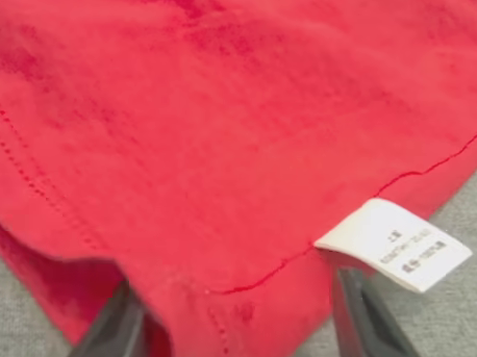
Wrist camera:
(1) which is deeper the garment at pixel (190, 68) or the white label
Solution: garment
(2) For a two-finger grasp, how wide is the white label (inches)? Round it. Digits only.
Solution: 1
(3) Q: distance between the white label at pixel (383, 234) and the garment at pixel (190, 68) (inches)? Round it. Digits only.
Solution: 3
